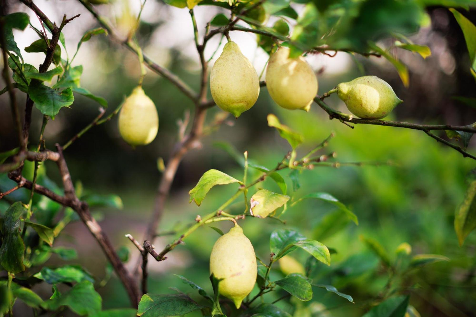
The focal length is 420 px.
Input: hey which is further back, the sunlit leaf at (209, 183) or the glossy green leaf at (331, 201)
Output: The glossy green leaf
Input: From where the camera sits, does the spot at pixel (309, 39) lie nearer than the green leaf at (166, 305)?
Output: Yes
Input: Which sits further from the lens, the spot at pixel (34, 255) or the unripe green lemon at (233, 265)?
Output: The spot at pixel (34, 255)
